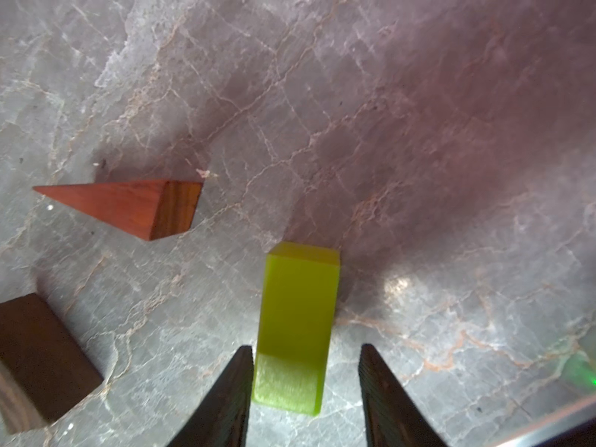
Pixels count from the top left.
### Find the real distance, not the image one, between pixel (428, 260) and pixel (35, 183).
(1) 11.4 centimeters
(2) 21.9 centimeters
2

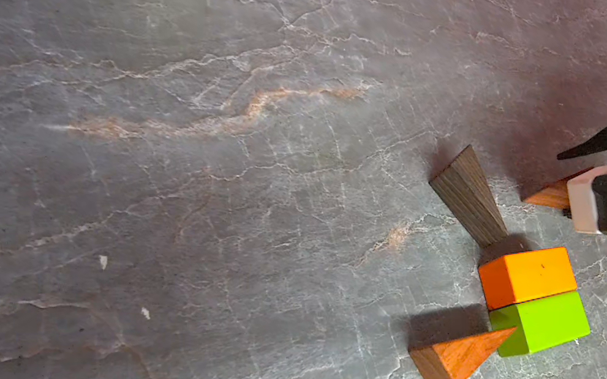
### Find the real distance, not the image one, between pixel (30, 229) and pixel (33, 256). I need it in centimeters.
1.1 centimeters

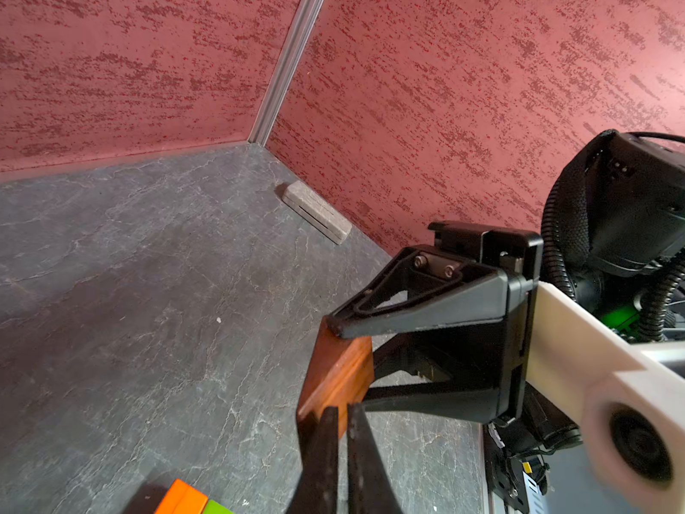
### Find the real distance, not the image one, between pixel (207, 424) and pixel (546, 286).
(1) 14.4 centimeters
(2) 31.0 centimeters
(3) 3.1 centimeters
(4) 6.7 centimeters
2

